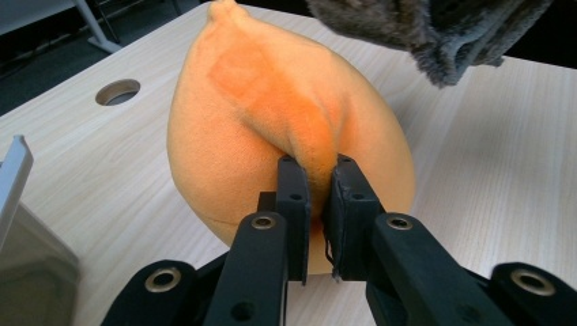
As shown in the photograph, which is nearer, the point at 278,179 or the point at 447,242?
the point at 278,179

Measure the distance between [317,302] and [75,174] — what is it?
0.746 ft

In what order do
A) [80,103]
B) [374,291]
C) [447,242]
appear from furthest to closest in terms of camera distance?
[80,103], [447,242], [374,291]

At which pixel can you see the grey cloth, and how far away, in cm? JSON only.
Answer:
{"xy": [437, 30], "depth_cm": 16.1}

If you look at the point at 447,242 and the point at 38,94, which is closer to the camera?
the point at 447,242

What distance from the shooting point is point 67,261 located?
183 millimetres

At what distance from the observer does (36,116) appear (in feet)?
1.028

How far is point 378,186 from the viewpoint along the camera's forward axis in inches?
4.64

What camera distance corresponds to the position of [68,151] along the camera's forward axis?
273 mm

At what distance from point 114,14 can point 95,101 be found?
232.0 cm

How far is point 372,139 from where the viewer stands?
0.374 feet

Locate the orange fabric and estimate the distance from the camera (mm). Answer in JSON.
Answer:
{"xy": [313, 140], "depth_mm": 92}

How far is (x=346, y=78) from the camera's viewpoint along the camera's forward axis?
11.2cm

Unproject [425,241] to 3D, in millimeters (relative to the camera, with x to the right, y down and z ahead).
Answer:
(29, 17, 63)

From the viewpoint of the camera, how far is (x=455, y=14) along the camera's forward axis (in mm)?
155

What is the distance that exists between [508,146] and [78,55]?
2.211m

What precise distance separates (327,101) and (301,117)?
14mm

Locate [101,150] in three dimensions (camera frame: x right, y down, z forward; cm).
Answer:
(-17.2, -1.2, 27.0)

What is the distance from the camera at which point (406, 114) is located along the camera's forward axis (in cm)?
27.3
